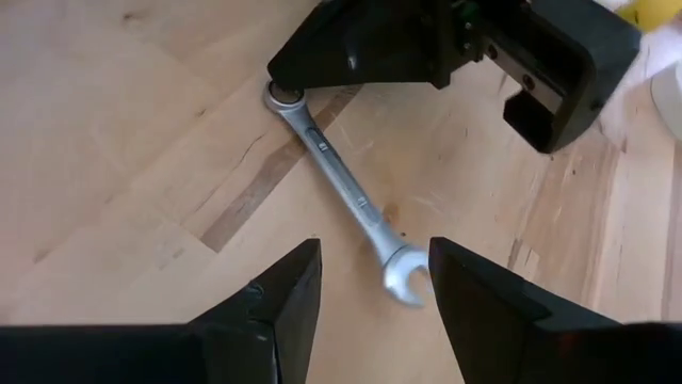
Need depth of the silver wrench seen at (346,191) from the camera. 15.8 centimeters
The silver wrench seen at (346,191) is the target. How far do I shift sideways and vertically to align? 0.9 centimeters left, 0.3 centimeters up
